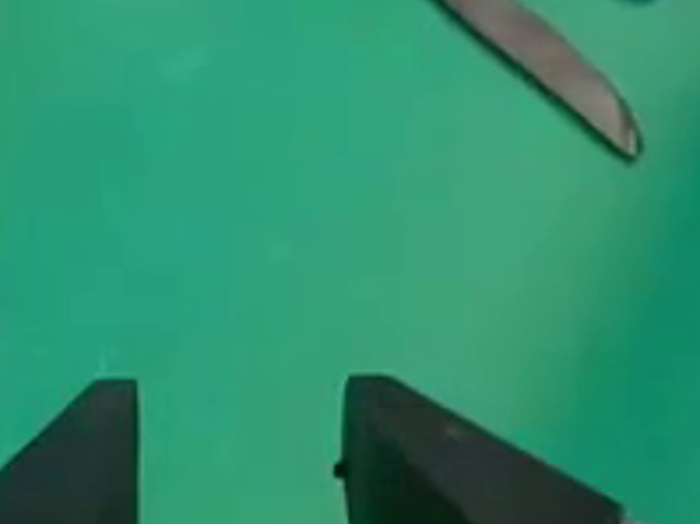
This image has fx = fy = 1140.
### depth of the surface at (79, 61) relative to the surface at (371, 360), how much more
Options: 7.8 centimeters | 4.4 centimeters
4.4 centimeters

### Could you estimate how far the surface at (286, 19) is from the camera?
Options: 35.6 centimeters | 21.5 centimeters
35.6 centimeters

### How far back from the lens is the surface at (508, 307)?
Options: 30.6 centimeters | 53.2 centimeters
30.6 centimeters

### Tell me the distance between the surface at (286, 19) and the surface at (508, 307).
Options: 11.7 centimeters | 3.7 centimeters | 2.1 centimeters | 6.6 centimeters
11.7 centimeters

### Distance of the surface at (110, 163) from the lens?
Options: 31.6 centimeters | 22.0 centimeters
31.6 centimeters

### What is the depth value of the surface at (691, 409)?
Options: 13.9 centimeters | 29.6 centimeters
29.6 centimeters

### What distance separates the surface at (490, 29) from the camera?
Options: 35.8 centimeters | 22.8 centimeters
35.8 centimeters

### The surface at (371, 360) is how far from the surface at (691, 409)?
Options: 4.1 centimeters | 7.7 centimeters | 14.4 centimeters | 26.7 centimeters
7.7 centimeters

